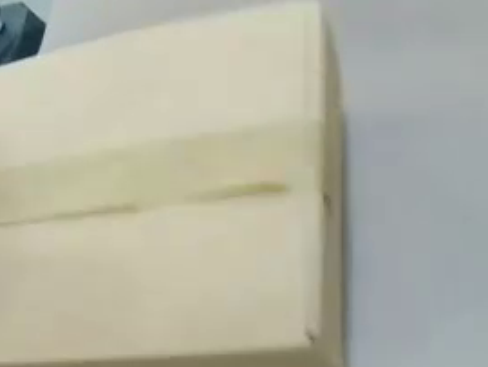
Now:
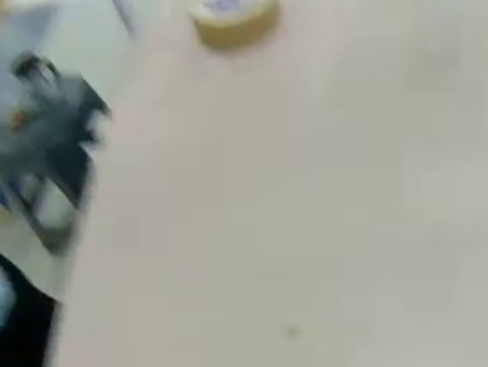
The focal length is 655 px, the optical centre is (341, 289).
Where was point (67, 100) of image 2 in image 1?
[8, 27]
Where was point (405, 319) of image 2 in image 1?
[369, 214]
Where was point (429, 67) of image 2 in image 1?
out of view
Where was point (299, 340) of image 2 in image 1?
hidden
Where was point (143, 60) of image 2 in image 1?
out of view
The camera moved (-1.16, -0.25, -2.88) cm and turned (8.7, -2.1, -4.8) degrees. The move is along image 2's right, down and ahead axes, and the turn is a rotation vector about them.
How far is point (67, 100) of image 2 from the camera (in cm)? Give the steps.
In image 1: (8, 27)
Lens distortion: too large to triangulate
Estimated depth ≈ 149.1 cm
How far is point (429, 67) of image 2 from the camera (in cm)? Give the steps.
In image 1: out of view, so can't triangulate
Estimated depth ≈ 70.6 cm
